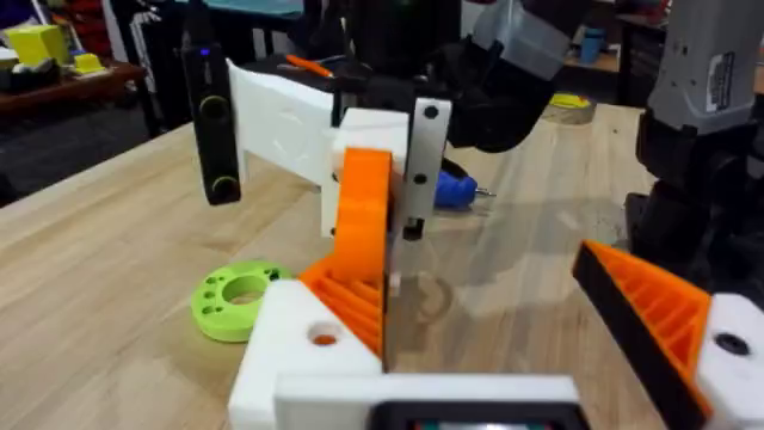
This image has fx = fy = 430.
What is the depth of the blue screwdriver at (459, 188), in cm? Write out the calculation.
Real size ≈ 4.8 cm
Endpoints: (444, 208), (469, 177)
Size in the image = √((469 - 444)² + (208 - 177)²) = 40 px
Distance = focal length × real size / size in the image = 430 × 4.8 / 40 = 51.6 cm
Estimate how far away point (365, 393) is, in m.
0.100
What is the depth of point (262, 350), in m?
0.122
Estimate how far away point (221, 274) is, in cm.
39.8
